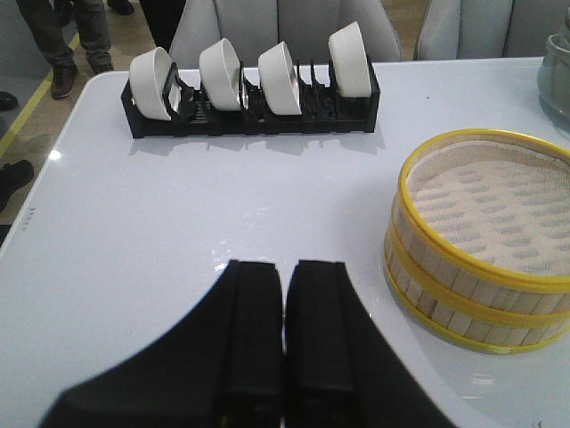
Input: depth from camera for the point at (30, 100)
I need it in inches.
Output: 89.5 inches, roughly.
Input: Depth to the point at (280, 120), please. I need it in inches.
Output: About 28.0 inches.
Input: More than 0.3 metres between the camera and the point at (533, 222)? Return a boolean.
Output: True
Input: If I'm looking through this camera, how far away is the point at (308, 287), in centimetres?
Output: 10.1 centimetres, roughly.
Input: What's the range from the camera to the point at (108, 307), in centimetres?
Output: Around 50.0 centimetres.
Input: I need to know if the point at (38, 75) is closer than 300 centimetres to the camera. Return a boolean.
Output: True
